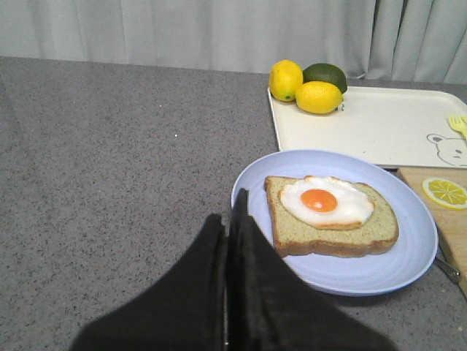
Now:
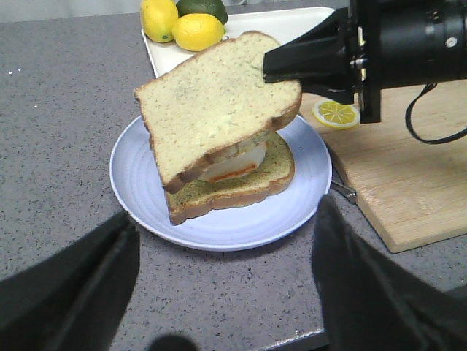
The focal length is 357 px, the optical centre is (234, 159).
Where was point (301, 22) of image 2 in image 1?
[417, 103]
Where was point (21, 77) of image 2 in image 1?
[168, 111]
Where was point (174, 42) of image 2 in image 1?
[294, 102]
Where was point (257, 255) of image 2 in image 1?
[351, 305]
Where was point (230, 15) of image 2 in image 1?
[349, 87]
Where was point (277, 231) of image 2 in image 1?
[374, 288]
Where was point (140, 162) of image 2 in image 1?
[254, 197]
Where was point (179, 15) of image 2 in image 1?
[304, 81]
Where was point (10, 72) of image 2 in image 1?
[160, 106]
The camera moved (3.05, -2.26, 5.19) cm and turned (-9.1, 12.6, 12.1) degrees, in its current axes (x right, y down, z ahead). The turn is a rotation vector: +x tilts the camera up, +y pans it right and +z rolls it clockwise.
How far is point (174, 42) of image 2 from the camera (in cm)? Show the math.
Match in image 1: (294, 102)
Lens distortion: small
Without the rotation = (294, 102) rotated by (9.1, -12.6, -12.1) degrees = (196, 39)
Parallax in x = 196 - 174 = 22 px
Pixels from centre = 196 - 234 = -38 px
Depth = (focal length * move right - pixels from centre * move ahead) / parallax = (357 * 3.05 - (-38) * 5.19) / 22 = (1088.85 - (-197.22)) / 22 = 1286.07 / 22 = 58.5 cm
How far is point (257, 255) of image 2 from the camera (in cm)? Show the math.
Match in image 1: (351, 305)
Lens distortion: small
Without the rotation = (351, 305) rotated by (9.1, -12.6, -12.1) degrees = (285, 220)
Parallax in y = 220 - 255 = -35 px
Pixels from centre = 220 - 159 = 61 px
Depth = (focal length * move down - pixels from centre * move ahead) / parallax = (357 * (-2.26) - 61 * 5.19) / (-35) = (-806.82 - 316.59) / (-35) = -1123.41 / (-35) = 32.1 cm
